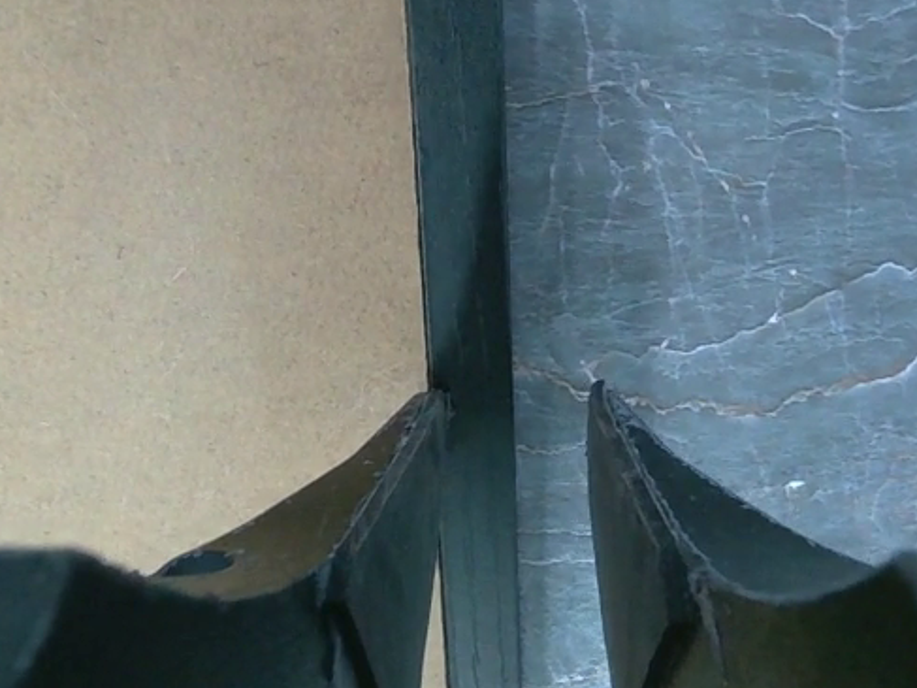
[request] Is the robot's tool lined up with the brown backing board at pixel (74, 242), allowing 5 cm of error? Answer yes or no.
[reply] No.
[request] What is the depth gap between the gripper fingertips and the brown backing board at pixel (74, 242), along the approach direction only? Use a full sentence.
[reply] The brown backing board at pixel (74, 242) lies ahead of the gripper tips, along the gripper axis, by 18 mm.
